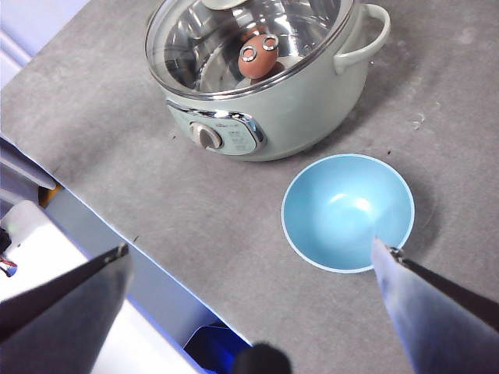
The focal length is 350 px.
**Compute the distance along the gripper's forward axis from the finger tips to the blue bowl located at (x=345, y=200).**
~23.1 cm

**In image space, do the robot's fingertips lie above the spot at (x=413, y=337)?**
Yes

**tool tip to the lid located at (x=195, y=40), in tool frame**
Left by 7.7 cm, then up by 8.3 cm, then forward by 37.6 cm

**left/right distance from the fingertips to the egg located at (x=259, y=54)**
Right by 0.5 cm

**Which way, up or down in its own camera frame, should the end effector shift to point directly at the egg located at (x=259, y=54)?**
Up

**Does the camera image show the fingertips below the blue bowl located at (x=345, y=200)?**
Yes

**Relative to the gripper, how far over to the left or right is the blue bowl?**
Right by 9.7 cm

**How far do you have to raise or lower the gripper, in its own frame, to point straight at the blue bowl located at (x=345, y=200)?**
Down by 7.9 cm

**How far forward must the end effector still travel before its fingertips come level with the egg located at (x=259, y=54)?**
~33.2 cm

